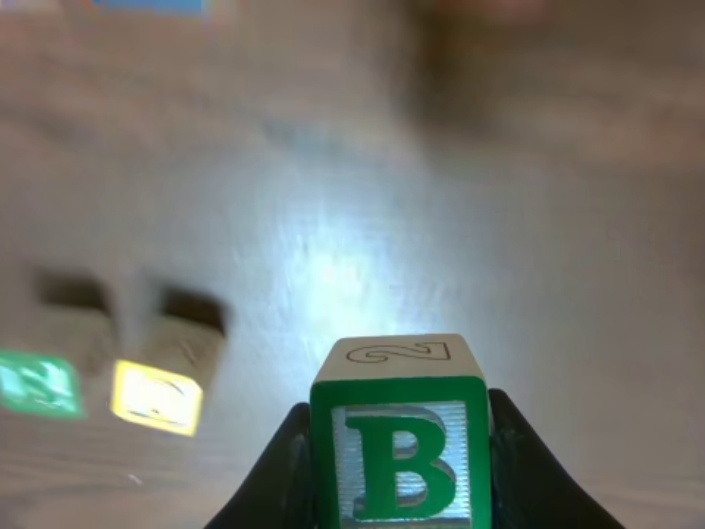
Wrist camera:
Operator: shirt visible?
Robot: no
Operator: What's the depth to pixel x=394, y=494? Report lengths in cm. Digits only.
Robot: 7.8
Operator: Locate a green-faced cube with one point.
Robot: x=33, y=378
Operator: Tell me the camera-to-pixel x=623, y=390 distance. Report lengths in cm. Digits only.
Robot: 20.0
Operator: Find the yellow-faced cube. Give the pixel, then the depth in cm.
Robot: x=159, y=396, 18.3 cm
